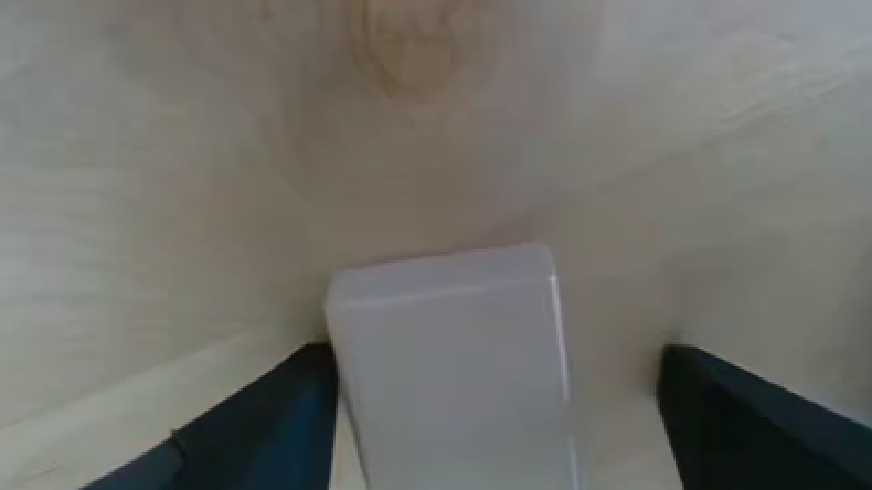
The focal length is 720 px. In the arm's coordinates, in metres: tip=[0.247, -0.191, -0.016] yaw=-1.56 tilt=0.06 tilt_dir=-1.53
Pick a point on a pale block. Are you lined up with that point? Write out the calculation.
Pale block: at (455, 431)
Going straight down, the gripper lands at: (487, 380)
Error right in the image ≈ -0.006 m
Error up in the image ≈ -0.001 m
Image right, in the arm's axes = (cos(yaw), sin(yaw)) = (cos(-1.56), sin(-1.56)) = (0.011, -1.000)
Image up, in the arm's axes = (-sin(yaw), cos(yaw)) = (1.000, 0.011)
Move = error right · image right + error up · image up = -0.006 · (0.011, -1.000) + (-0.001) · (1.000, 0.011) = (-0.001, 0.006) m
Goal = tip + move = (0.247, -0.191) + (-0.001, 0.006) = (0.246, -0.185) m
Length of the move = √((-0.001)² + 0.006²) = 0.006 m
Lined up (within 0.02 m)? 0.006 < 0.02, so yes
